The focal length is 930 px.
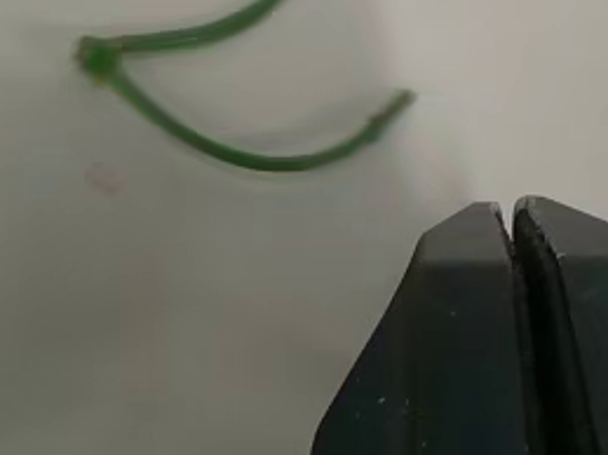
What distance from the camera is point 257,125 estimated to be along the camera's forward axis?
11.7cm

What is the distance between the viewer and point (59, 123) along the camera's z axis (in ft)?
0.342

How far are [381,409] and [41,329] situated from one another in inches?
1.78

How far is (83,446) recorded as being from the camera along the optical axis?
3.78 inches

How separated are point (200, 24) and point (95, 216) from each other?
0.029 m

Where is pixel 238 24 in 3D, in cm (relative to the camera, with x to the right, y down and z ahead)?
(-0.8, -2.6, 11.9)

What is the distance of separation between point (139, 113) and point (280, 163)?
1.8cm

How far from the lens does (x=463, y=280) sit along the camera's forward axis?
0.245 ft

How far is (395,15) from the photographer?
0.133 meters

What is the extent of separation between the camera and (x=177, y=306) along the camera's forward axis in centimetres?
10.5

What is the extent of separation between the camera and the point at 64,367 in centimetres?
9.8

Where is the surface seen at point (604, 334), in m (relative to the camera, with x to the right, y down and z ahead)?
(0.022, 0.008, 0.068)

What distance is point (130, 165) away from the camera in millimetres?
107

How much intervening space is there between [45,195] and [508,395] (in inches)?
2.28

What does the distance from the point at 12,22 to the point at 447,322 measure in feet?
0.204

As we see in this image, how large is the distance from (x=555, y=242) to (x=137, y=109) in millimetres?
53

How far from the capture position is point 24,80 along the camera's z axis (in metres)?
0.103

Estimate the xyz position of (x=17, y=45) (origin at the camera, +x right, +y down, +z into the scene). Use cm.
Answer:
(-3.1, -2.0, 10.4)
